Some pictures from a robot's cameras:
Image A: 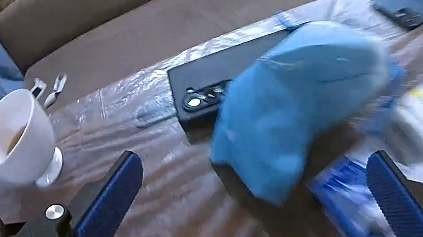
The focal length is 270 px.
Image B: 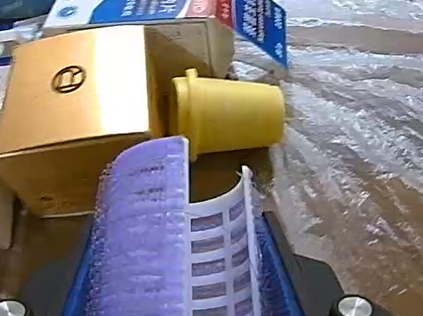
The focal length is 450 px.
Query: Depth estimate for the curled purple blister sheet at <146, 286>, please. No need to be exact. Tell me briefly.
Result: It's 99 millimeters away.
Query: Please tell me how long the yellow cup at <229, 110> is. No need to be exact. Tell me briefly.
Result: Roughly 44 millimeters.
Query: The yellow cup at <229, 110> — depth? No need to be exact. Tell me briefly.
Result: Maybe 159 millimeters.
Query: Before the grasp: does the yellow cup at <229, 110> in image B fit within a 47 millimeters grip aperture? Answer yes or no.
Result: yes
